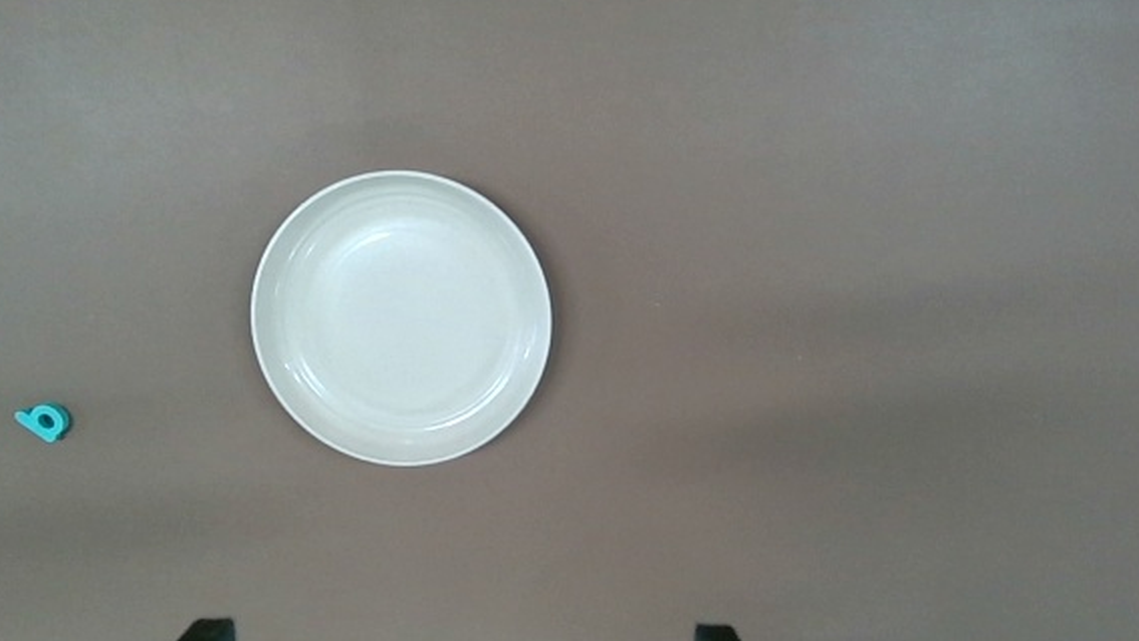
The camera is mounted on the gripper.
Q1. How wide does the plate measure (centimetres)? Roughly is fine. Spell it out.
A1. twenty centimetres

